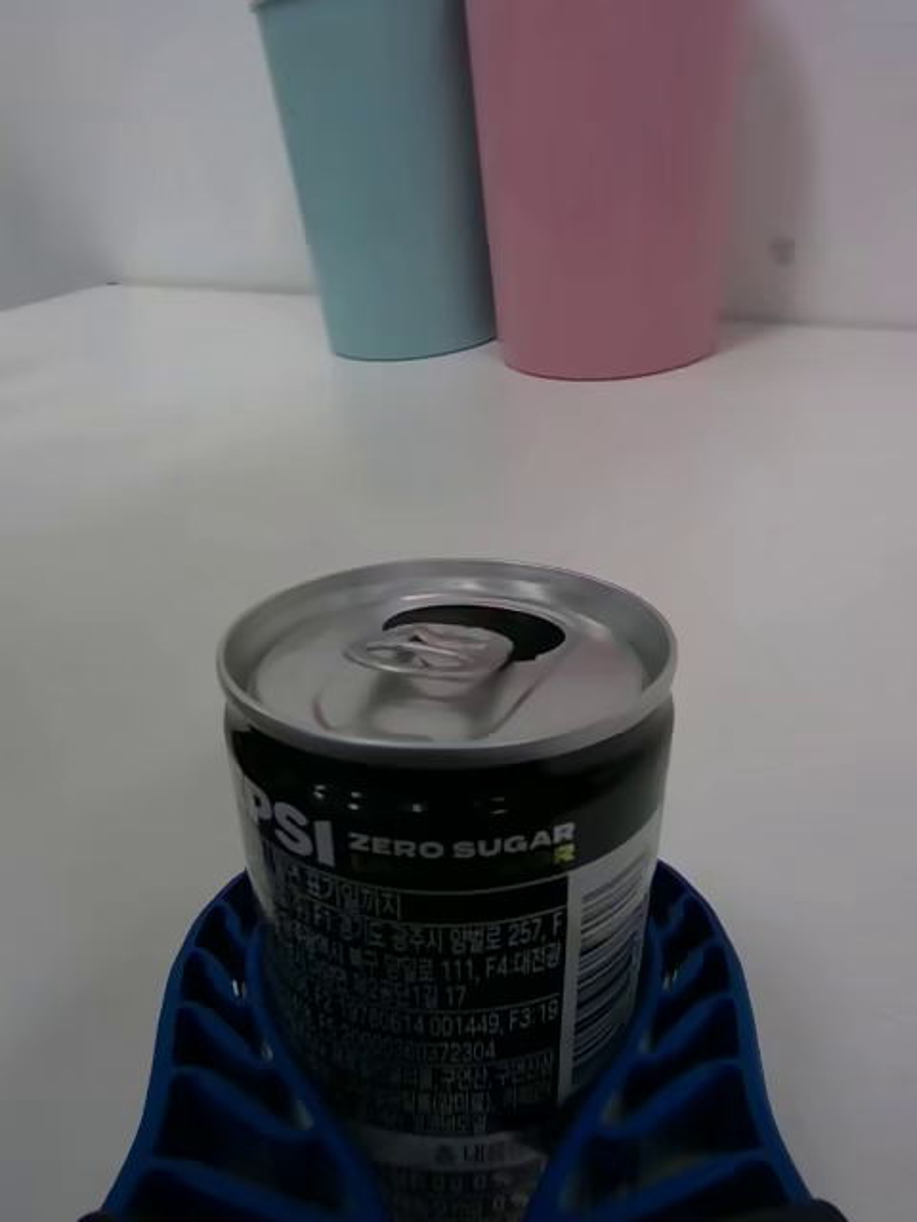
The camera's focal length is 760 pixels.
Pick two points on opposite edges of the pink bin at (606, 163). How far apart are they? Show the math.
Physical size ≈ 14.2 cm
Edges: (486, 189), (726, 189)
Size in pixels = 726 - 486 = 240 px
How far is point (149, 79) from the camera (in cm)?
78.8
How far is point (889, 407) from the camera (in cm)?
39.1
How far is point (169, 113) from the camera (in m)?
0.797
